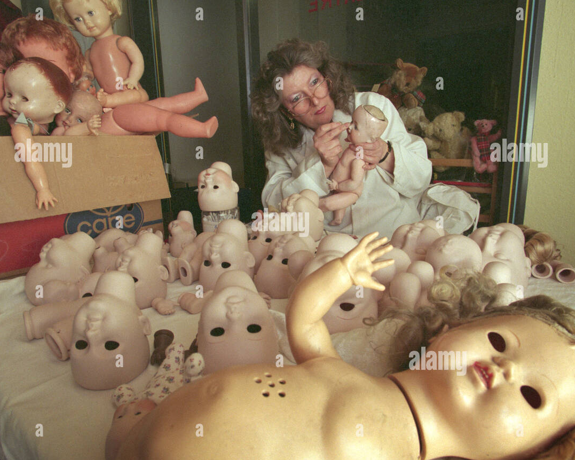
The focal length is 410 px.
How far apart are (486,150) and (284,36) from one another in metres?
1.37

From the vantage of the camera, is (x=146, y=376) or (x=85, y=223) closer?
(x=146, y=376)

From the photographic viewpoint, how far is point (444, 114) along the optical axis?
213 cm

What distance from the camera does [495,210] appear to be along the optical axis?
188cm

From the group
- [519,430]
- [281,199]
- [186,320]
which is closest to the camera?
[519,430]

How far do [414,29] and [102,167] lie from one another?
1677 millimetres

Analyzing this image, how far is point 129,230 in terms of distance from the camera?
187cm

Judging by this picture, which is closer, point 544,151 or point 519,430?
point 519,430

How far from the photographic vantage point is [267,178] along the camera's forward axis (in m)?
2.31

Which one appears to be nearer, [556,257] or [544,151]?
[556,257]

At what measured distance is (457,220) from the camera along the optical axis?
5.76 ft

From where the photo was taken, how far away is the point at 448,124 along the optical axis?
2.09 m

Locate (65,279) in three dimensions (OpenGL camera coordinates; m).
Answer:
(-0.69, -0.16, -1.25)

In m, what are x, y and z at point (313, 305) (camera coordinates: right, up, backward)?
(0.04, -0.12, -0.65)

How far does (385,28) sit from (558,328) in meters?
1.99

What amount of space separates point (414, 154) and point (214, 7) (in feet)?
6.05

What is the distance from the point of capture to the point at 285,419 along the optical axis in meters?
0.52

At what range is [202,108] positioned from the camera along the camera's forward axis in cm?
296

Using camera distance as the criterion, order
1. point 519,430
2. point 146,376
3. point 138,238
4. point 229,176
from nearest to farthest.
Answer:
1. point 519,430
2. point 146,376
3. point 138,238
4. point 229,176

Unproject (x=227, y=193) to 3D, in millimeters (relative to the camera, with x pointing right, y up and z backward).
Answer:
(-242, 142, -1627)

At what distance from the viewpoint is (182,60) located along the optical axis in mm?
2966

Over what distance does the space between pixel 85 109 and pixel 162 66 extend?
1.29 metres

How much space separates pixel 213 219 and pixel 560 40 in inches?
65.0
